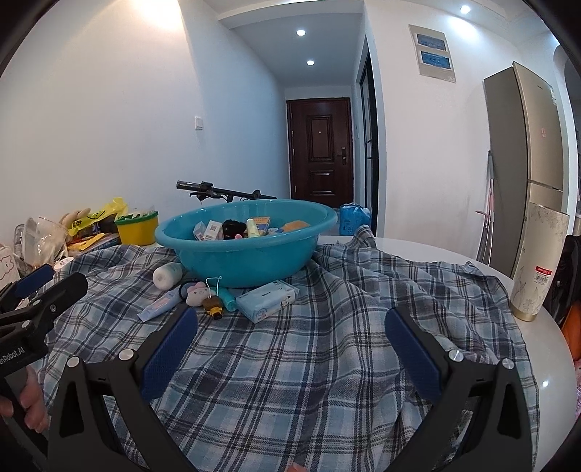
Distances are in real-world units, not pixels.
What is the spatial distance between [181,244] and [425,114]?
1.67m

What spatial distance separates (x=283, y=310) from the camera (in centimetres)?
28.8

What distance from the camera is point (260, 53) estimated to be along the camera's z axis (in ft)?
6.73

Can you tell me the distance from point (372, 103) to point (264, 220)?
7.686ft

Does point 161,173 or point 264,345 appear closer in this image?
point 264,345

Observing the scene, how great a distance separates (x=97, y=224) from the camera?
53.8 centimetres

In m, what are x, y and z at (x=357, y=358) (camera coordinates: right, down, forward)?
(0.060, 0.102, 0.172)

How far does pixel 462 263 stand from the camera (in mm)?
369

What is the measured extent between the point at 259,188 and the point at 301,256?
7.686ft

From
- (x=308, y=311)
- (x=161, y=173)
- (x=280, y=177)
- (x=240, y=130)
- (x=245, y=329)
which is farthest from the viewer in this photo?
(x=280, y=177)

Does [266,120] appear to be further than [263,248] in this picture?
Yes

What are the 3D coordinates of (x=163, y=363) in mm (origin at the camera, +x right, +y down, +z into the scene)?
(-50, 48, 69)

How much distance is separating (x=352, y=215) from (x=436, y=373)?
8.825 ft

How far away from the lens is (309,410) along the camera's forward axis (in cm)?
14.4

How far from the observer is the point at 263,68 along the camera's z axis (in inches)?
91.38

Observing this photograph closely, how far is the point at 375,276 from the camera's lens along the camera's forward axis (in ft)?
0.98

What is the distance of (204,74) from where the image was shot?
3.959 ft

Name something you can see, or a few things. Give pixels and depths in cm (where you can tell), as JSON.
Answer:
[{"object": "tissue pack", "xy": [267, 300], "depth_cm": 27.5}, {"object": "tall patterned cylinder", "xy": [536, 261]}]
